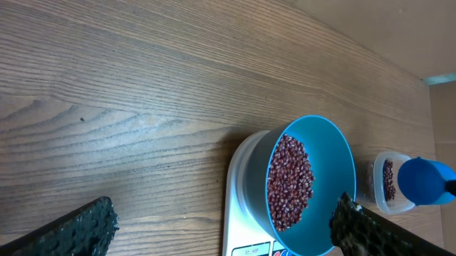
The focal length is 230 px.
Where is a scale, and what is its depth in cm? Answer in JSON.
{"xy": [247, 241], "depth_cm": 31.1}
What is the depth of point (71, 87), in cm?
23.6
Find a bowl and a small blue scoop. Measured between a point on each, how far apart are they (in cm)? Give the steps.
Bowl: pixel (304, 239), depth ≈ 29.8 cm
Small blue scoop: pixel (426, 177), depth ≈ 40.7 cm
Difference in the image plane ≈ 25.9 cm
Depth difference = 40.7 − 29.8 = 10.9 cm
Total distance = √(difference in the image plane² + depth difference²) = √(25.9² + 10.9²) = 28.1 cm
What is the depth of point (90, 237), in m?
0.081
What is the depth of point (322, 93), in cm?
47.3
